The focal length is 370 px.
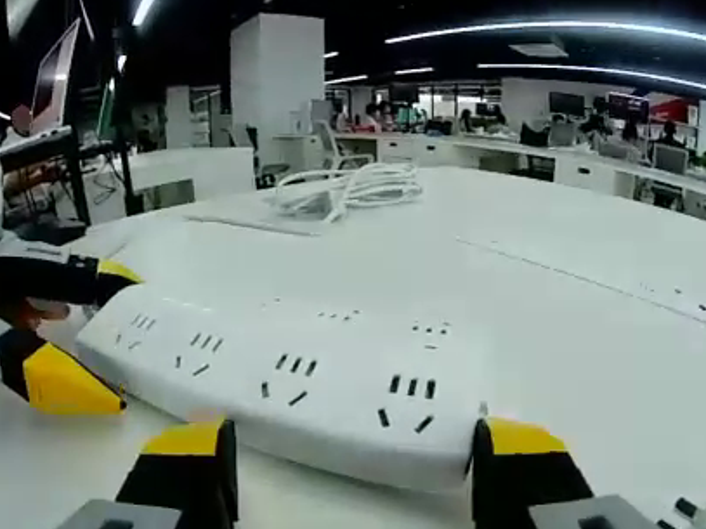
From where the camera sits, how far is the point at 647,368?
6.02 inches

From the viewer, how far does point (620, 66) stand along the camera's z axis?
11.536 feet

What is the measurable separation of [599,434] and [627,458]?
0.062ft

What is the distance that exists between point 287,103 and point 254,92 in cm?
45.1

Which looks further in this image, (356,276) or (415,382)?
(356,276)

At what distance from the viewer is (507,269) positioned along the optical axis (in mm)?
294

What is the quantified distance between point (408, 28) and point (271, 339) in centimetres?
554.7

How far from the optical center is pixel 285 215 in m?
0.47

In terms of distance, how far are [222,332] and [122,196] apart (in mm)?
1954

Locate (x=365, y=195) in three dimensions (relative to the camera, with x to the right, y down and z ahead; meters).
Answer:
(0.017, -0.095, 0.499)

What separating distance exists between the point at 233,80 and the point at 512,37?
4.04 m

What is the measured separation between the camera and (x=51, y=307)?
7.17 inches

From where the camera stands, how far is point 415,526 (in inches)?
3.64

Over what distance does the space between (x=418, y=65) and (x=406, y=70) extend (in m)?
0.21

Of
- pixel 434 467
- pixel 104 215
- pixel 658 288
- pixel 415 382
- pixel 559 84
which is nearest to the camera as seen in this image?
pixel 434 467

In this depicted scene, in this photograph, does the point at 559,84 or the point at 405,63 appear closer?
the point at 559,84

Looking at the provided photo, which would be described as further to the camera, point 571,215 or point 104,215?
point 104,215

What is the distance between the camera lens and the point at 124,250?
0.37 meters

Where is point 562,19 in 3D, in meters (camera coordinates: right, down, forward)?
(2.551, -2.989, 3.181)

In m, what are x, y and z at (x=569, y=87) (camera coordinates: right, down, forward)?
(3.193, -2.618, 4.265)

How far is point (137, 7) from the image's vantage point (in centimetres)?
290.2

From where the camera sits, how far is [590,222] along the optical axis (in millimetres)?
442

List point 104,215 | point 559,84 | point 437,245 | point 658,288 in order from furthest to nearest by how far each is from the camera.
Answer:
point 559,84
point 104,215
point 437,245
point 658,288
